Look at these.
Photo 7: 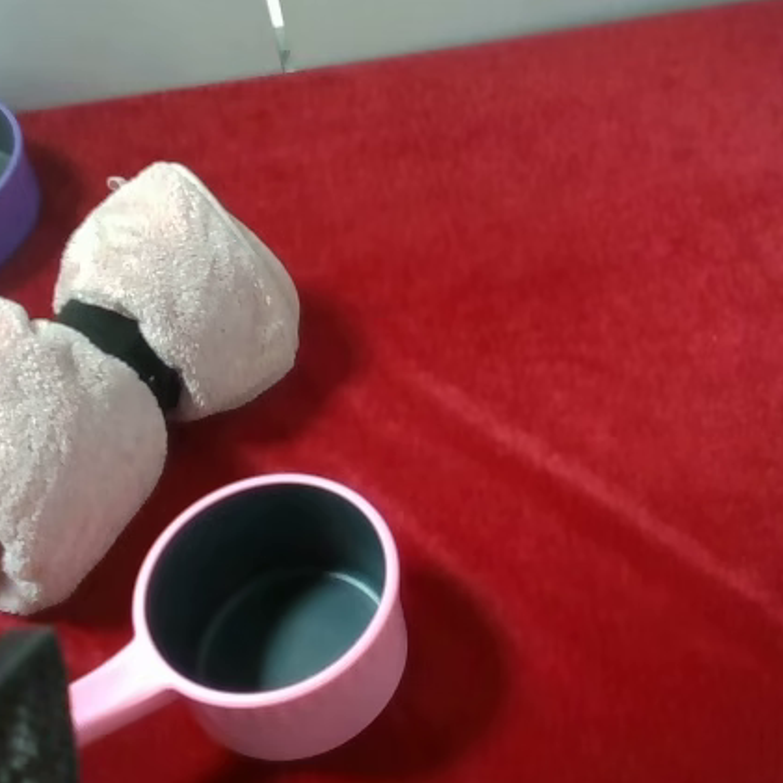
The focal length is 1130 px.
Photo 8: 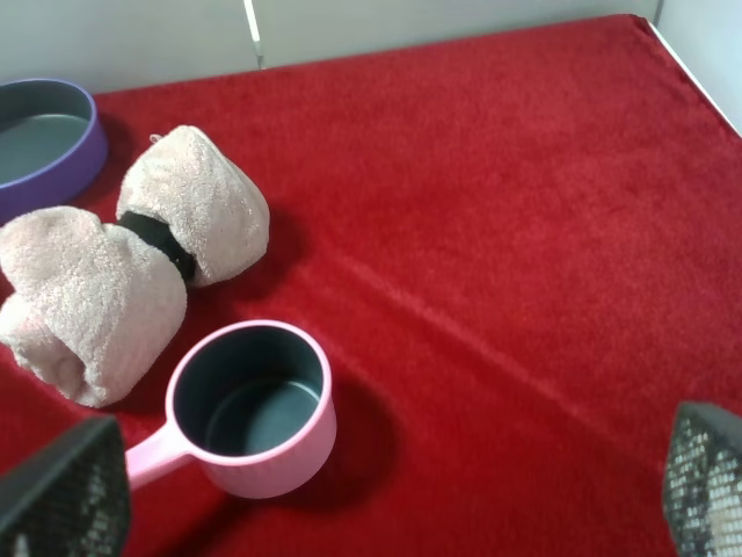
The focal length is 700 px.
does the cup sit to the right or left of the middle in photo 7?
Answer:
left
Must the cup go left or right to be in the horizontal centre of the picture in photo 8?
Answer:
right
